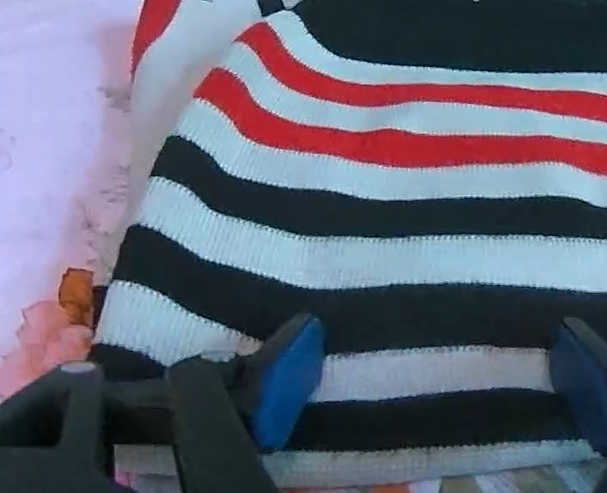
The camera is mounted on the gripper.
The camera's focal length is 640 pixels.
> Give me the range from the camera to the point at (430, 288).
It's roughly 16.8 centimetres from the lens.
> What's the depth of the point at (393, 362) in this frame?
15.7 centimetres, roughly.
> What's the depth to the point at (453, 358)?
Looks like 15.6 centimetres.
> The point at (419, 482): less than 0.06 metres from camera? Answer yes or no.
no
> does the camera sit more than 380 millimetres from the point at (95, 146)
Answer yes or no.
no
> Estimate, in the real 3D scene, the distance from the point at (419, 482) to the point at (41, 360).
Close to 11.2 centimetres.
